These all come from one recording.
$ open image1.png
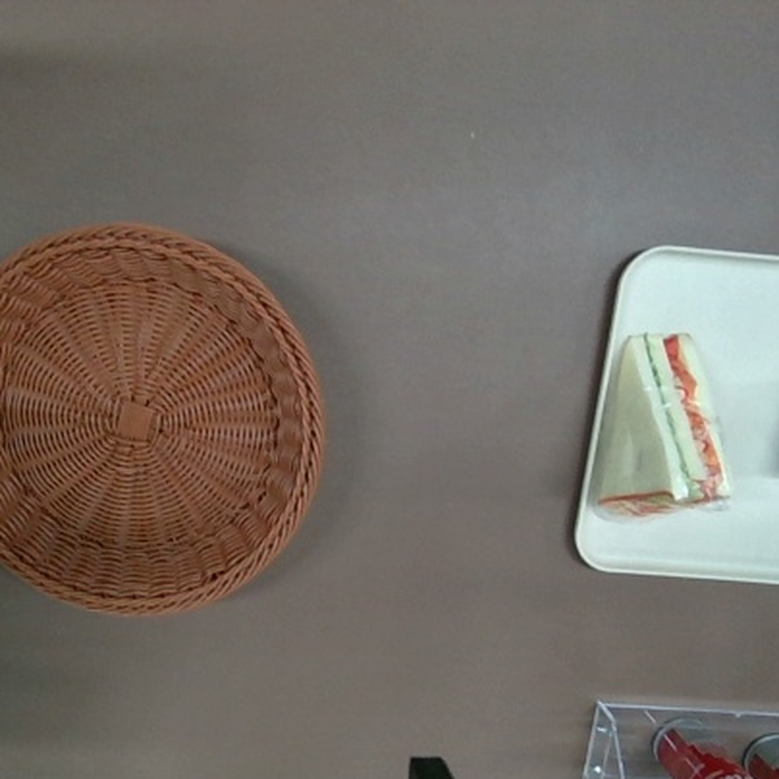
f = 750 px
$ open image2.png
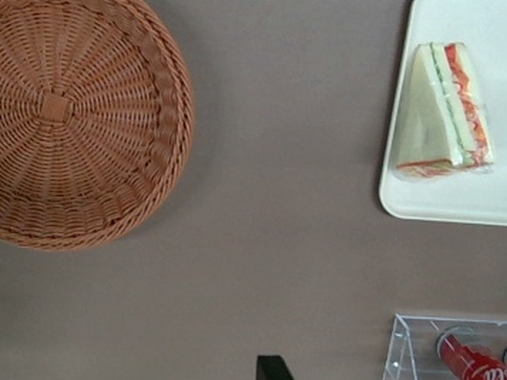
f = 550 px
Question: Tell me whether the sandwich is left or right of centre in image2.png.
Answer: Right

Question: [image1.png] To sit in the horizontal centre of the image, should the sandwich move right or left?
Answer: Left

